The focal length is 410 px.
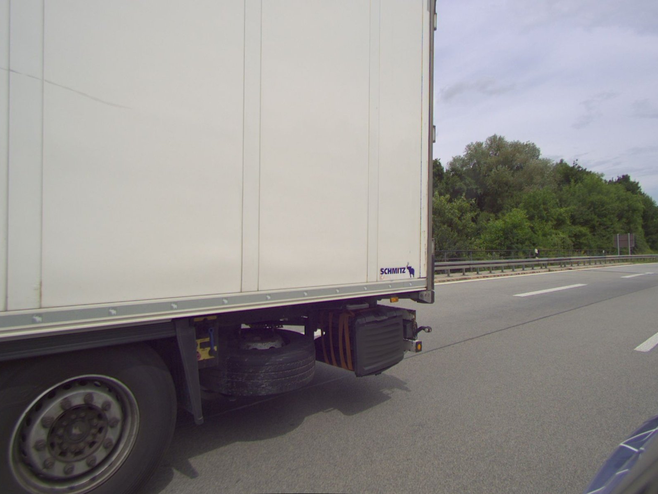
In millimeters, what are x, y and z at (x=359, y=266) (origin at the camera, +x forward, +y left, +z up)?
(3346, -240, -157)

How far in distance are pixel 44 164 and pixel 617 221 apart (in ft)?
189

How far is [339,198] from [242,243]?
3.07 feet

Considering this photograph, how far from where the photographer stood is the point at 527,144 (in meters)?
63.3

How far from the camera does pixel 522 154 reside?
2206 inches

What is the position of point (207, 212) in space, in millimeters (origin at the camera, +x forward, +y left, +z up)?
(2408, 732, 198)

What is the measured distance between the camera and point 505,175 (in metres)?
61.2

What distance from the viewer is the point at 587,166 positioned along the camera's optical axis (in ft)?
180

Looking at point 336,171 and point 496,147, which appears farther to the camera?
point 496,147

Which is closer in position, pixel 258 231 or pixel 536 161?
pixel 258 231

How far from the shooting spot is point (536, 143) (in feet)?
211

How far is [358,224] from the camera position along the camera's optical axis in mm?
3286

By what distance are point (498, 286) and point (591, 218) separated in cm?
4023

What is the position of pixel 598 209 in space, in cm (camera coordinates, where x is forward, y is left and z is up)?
(4815, -3046, 413)

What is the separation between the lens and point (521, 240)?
41081 millimetres

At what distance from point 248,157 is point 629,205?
61.1 metres

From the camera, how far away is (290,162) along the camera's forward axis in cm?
286

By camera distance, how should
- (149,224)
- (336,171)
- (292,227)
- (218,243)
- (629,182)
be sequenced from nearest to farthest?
(149,224)
(218,243)
(292,227)
(336,171)
(629,182)

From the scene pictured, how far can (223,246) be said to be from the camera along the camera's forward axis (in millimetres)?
2480

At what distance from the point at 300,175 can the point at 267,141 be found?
0.34m

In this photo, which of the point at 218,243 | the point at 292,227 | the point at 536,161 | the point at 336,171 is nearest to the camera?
the point at 218,243

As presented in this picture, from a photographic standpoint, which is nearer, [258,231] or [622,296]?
[258,231]

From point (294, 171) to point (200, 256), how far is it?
3.01 feet
